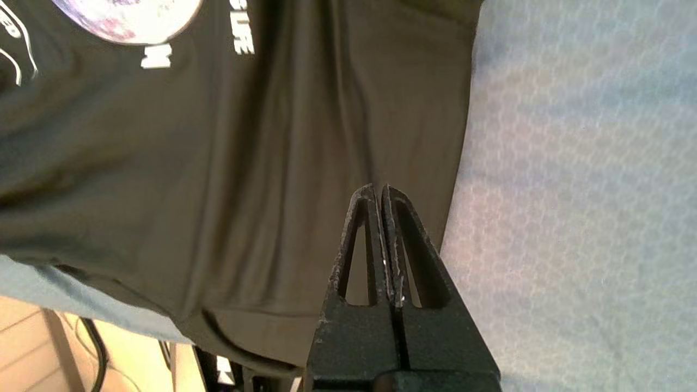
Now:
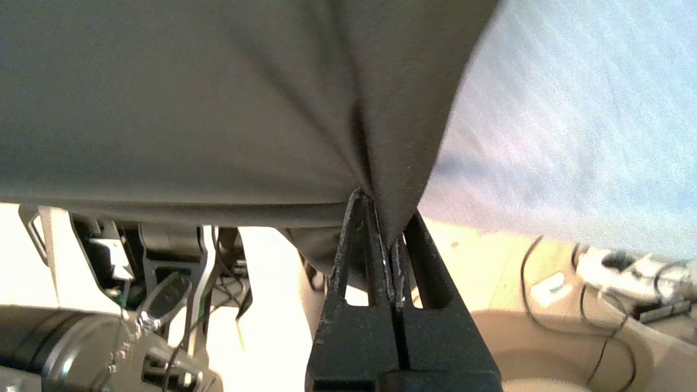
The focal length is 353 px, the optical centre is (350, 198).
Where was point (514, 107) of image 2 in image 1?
[528, 340]
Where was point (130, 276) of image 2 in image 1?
[232, 382]
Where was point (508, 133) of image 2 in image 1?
[527, 357]
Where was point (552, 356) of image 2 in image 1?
out of view
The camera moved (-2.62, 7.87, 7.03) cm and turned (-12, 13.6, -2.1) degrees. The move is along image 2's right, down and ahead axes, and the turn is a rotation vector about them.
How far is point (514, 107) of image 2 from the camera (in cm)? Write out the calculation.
Same point in image 1: (528, 340)
Lens distortion: small
With the camera's turn undone = (528, 340) rotated by (12, -13.6, 2.1) degrees = (422, 256)
Disparity in y = 256 - 107 = 149 px
Pixels from centre = 256 - 198 = 58 px
Depth = (focal length × move down - pixels from centre × move ahead) / disparity = (353 × 7.87 - 58 × 7.03) / 149 = (2778.11 - 407.74) / 149 = 2370.37 / 149 = 15.9 cm
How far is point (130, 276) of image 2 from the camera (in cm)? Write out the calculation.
Same point in image 1: (232, 382)
Lens distortion: small
With the camera's turn undone = (232, 382) rotated by (12, -13.6, 2.1) degrees = (138, 305)
Disparity in y = 305 - 276 = 29 px
Pixels from centre = 305 - 198 = 107 px
Depth = (focal length × move down - pixels from centre × move ahead) / disparity = (353 × 7.87 - 107 × 7.03) / 29 = (2778.11 - 752.21) / 29 = 2025.9 / 29 = 69.9 cm
